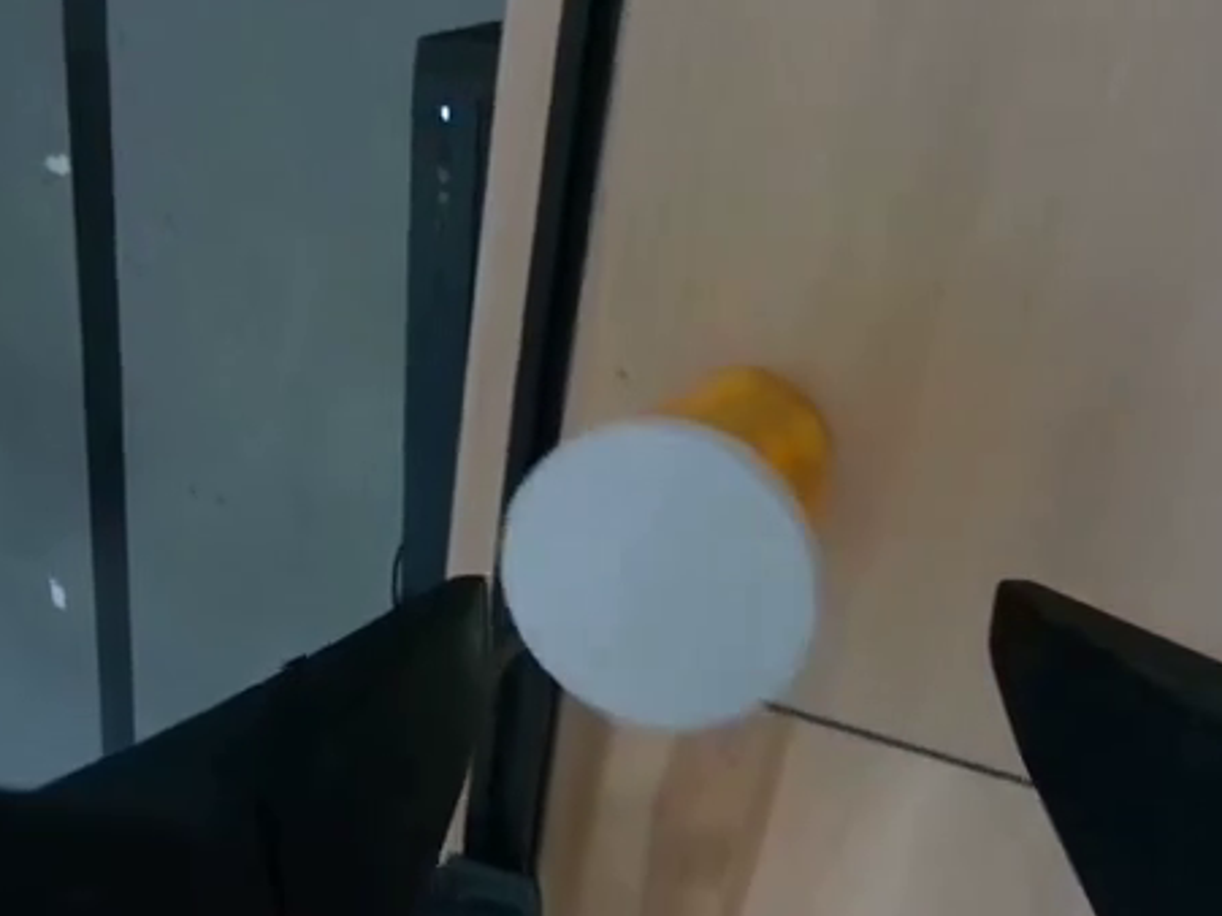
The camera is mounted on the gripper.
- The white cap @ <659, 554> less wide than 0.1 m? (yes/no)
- Yes.
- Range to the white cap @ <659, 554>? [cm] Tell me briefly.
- In camera coordinates, the white cap @ <659, 554> has a depth of 11.5 cm.
